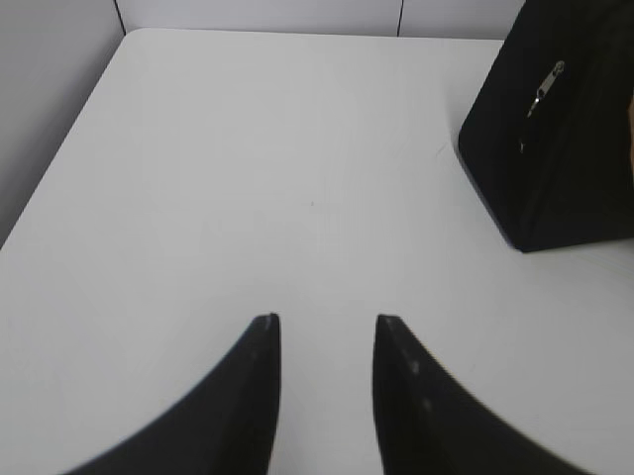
Find the left/right offset of the bag at (545,142) relative to the tips of the gripper. Report lengths in cm. Number only. Positive means right.
+17.2
how far in front of the tool tip is the bag at (545,142), along the approach
Report lengths in cm. Number only.
27.6
